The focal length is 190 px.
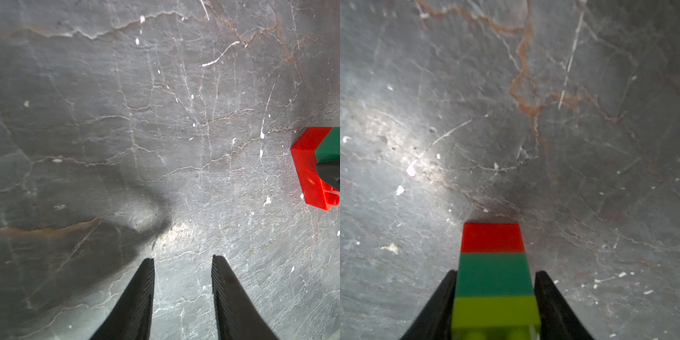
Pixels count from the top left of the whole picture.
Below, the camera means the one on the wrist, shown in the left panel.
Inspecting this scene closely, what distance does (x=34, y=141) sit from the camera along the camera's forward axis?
78 mm

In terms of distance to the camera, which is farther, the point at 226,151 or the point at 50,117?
the point at 226,151

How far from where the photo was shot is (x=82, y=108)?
0.083m

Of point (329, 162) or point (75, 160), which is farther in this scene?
point (329, 162)

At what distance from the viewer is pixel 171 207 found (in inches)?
4.37

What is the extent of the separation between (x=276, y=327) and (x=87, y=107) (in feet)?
0.816

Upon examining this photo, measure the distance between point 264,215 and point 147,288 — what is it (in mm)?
112

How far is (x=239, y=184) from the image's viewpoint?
13.3cm

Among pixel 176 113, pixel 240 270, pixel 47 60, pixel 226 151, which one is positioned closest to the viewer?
pixel 47 60

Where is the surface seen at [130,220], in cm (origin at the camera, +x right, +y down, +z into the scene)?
(-2.0, 2.4, 10.1)

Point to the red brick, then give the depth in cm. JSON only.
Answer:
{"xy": [307, 165], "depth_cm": 15.1}

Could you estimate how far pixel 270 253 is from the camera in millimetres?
164

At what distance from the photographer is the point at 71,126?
0.083 metres

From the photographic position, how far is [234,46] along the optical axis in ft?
0.369

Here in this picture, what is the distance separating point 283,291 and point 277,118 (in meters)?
0.159

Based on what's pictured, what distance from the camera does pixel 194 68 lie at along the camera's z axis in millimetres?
103

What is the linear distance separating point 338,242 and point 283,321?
11.8 centimetres

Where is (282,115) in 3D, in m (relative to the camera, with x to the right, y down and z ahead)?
(0.089, -0.040, 0.143)
